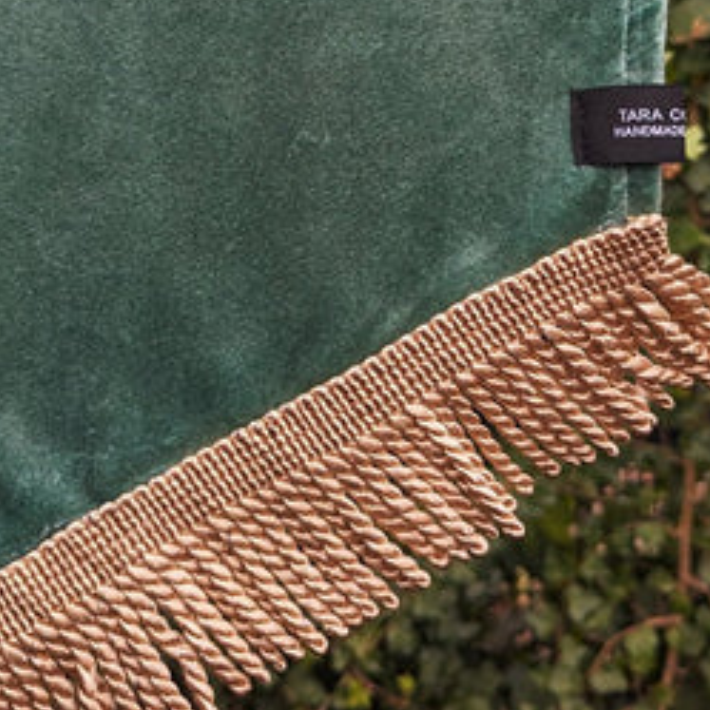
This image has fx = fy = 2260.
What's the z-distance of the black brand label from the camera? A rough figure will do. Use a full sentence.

Measured from the camera, the black brand label is 852 mm away.

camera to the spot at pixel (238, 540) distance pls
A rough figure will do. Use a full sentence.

The depth of the spot at pixel (238, 540) is 868 mm.

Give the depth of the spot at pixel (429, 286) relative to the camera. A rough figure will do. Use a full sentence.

The spot at pixel (429, 286) is at a depth of 865 mm.

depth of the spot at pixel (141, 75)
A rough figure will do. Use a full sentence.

From where the picture was taken, the spot at pixel (141, 75) is about 857 mm away.

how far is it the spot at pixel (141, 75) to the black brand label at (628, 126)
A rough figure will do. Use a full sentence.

Going straight from the spot at pixel (141, 75) to the black brand label at (628, 126) covers 186 mm.

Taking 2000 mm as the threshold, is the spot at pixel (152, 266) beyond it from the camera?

nope

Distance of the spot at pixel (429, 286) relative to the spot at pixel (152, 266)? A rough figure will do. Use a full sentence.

Measured in 3D, the distance from the spot at pixel (152, 266) to the spot at pixel (429, 286) is 106 mm.

